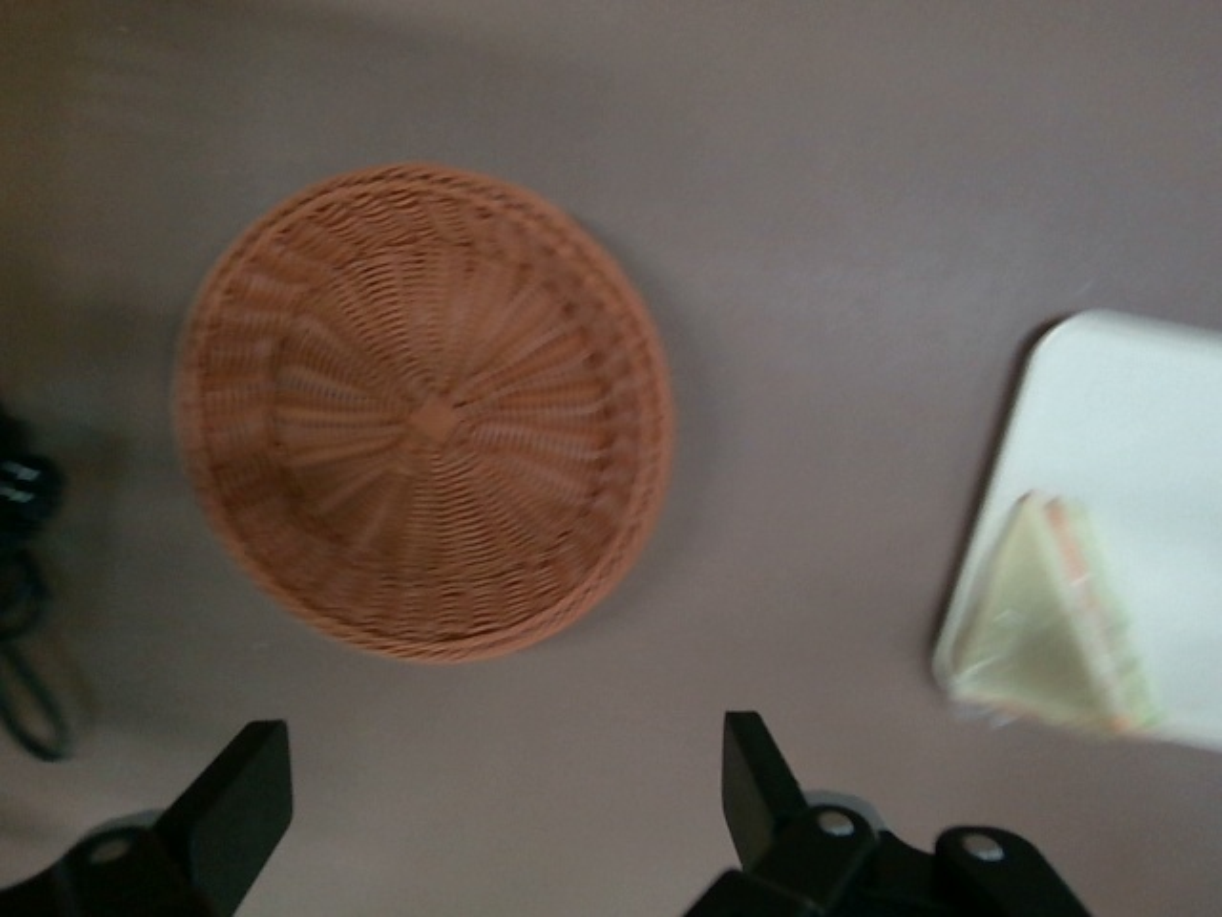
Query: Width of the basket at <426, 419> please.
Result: 289 millimetres
